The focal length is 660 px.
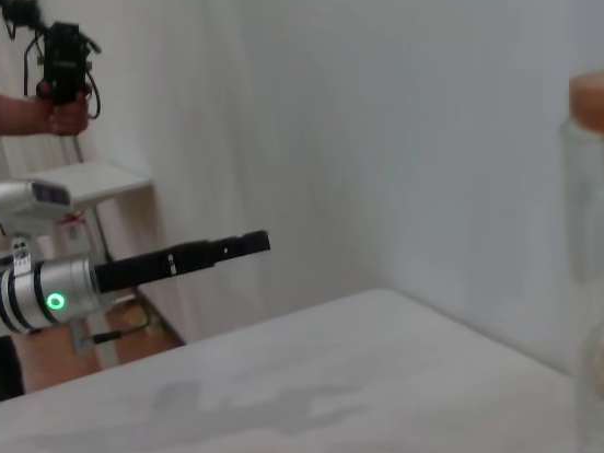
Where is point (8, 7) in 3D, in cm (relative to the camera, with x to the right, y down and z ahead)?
(-46.1, -34.4, 105.1)

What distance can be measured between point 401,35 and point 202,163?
90.4 centimetres

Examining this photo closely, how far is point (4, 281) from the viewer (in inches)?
23.71

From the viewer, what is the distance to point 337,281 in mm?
1127

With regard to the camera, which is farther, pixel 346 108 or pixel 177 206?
pixel 177 206

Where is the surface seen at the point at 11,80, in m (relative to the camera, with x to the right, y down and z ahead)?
(-1.516, -0.763, 3.491)

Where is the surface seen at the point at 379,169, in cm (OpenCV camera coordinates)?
(10.7, -8.0, 92.1)

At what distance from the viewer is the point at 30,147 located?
3.709 metres

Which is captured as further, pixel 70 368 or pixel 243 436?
pixel 70 368

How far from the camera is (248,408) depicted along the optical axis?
0.721 meters

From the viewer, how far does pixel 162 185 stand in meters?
2.055

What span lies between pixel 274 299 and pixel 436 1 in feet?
2.726

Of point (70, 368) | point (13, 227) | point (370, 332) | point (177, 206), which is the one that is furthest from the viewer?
point (70, 368)

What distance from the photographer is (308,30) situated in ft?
3.264

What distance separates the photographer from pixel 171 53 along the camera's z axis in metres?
1.622

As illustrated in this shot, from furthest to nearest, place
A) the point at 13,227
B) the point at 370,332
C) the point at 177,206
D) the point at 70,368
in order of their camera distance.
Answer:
the point at 70,368, the point at 177,206, the point at 370,332, the point at 13,227

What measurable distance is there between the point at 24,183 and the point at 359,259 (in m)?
0.556

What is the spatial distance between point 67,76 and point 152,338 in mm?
1858

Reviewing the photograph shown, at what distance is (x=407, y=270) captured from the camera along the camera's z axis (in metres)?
0.922

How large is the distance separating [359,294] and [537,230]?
1.124 feet

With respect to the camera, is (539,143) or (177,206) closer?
(539,143)

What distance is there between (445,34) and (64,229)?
202.0 cm

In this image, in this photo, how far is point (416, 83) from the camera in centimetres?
79.9
